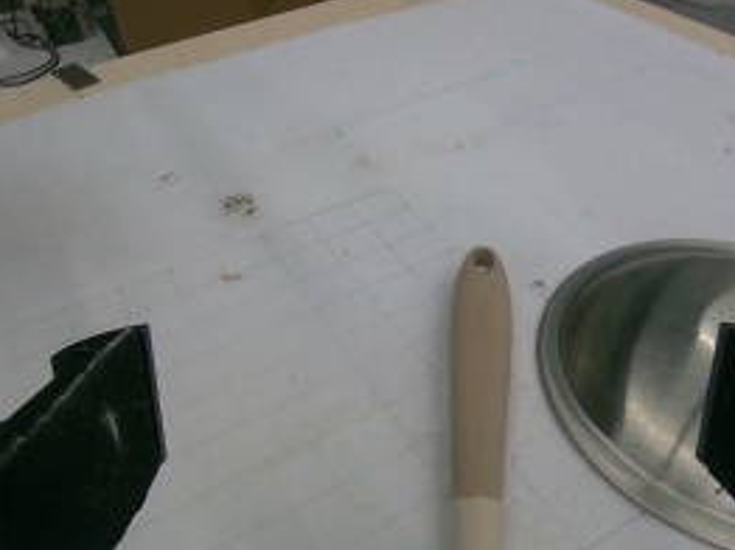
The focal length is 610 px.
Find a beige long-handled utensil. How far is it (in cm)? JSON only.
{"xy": [481, 335], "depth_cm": 22.8}
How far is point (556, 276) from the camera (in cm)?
26.7
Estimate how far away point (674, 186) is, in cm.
30.7
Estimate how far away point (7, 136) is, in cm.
38.6
